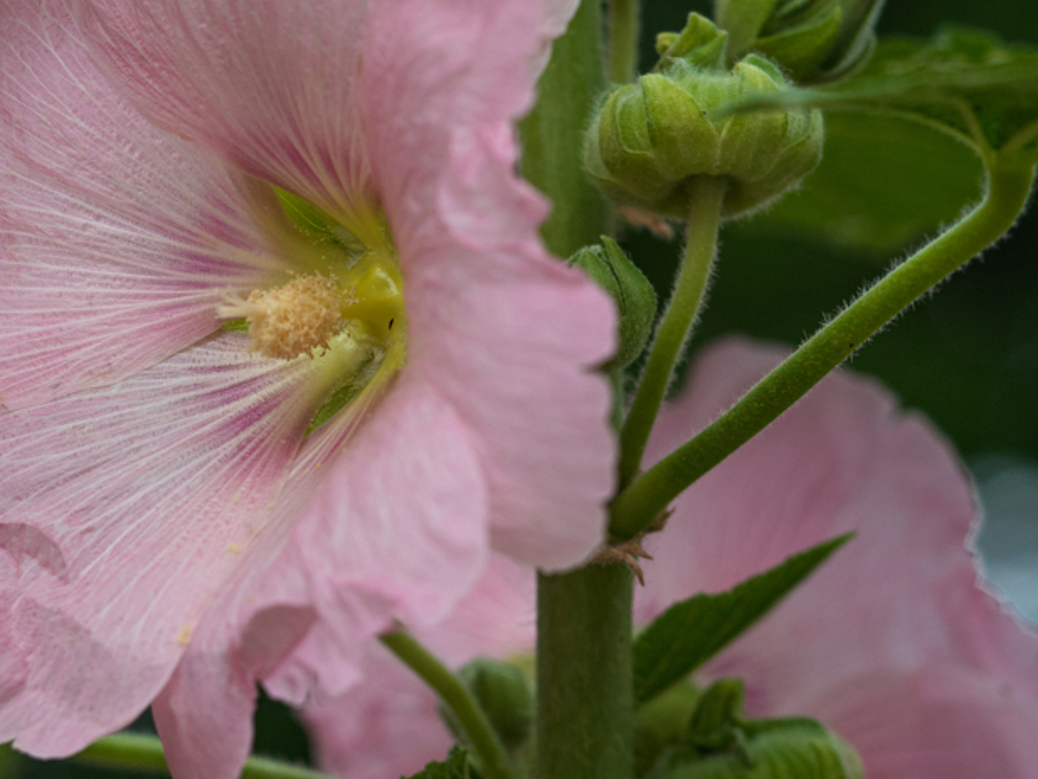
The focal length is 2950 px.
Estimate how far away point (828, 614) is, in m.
0.350
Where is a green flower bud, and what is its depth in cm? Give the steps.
Position in the image: (693, 133)
Endpoints: (587, 138), (821, 121)
Size in pixels = sqrt((821 - 587)^2 + (138 - 121)^2) = 235 px
Real size ≈ 2.1 cm
Distance from the camera = focal length * real size / size in pixels = 2950 * 2.1 / 235 = 26.4 cm
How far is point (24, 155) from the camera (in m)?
0.291
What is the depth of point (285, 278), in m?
0.309
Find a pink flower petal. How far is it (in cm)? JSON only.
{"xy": [488, 243], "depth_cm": 24.1}
